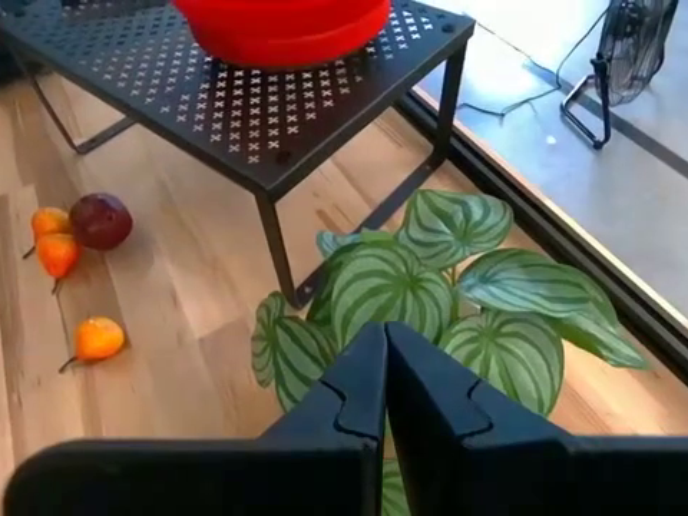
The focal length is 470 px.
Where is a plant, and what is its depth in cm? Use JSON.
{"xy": [498, 313], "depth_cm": 19.9}
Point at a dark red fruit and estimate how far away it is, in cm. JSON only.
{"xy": [99, 214], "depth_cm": 37.4}
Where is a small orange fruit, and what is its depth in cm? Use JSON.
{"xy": [99, 331], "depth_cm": 32.8}
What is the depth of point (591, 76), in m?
1.842
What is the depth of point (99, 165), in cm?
46.7
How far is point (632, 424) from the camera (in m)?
0.293
